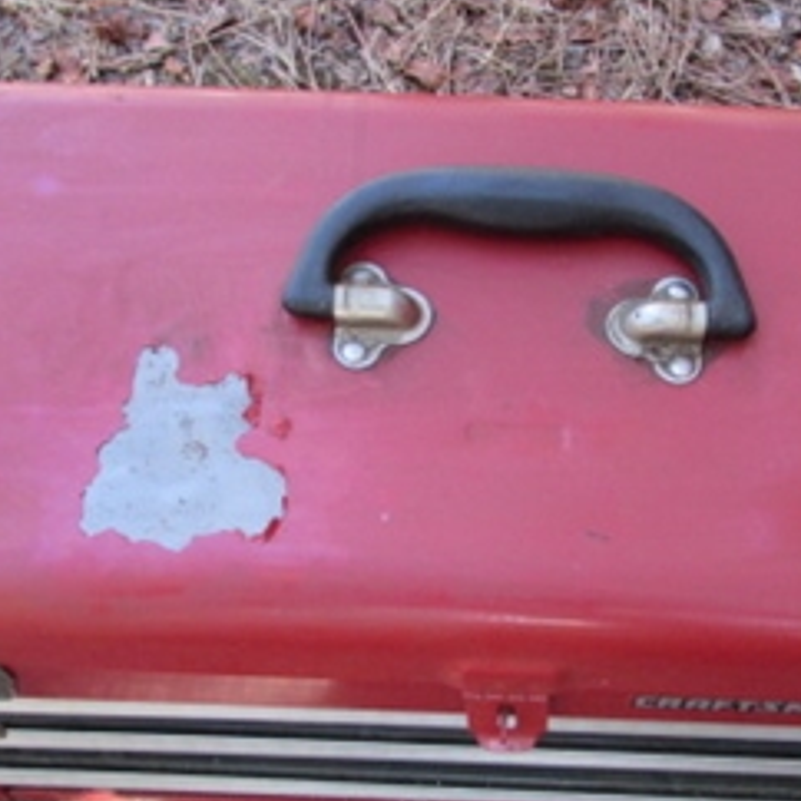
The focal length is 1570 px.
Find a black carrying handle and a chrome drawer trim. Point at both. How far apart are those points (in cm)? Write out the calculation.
Black carrying handle: at (527, 220), depth ≈ 50.2 cm
Chrome drawer trim: at (488, 796), depth ≈ 65.8 cm
Difference in the image plane ≈ 22.0 cm
Depth difference = 65.8 - 50.2 = 15.6 cm
Straight-line distance = √(difference in the image plane² + depth difference²) = √(22.0² + 15.6²) = 27.0 cm
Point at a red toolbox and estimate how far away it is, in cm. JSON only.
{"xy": [511, 455], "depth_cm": 48.7}
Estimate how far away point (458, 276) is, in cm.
51.1
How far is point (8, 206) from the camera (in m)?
0.527
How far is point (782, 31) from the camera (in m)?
0.912
